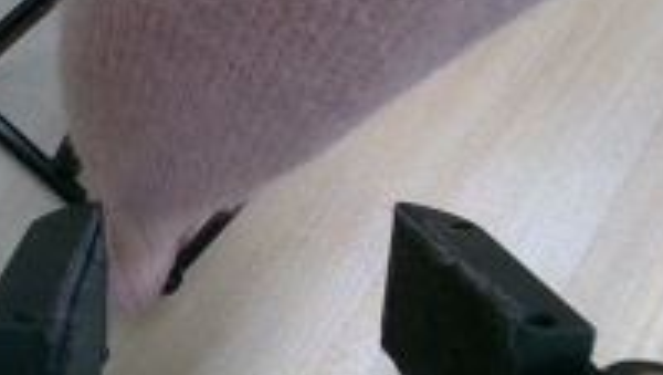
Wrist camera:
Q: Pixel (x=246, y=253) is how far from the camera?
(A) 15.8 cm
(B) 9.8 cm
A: (A) 15.8 cm
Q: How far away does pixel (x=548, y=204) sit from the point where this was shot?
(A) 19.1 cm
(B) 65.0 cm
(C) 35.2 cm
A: (A) 19.1 cm
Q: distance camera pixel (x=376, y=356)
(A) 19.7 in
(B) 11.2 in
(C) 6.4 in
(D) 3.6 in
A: (C) 6.4 in
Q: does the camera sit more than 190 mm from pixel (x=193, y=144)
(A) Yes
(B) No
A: (B) No
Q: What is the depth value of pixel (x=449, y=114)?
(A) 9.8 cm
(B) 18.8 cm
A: (B) 18.8 cm
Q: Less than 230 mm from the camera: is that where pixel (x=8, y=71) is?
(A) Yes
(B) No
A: (A) Yes
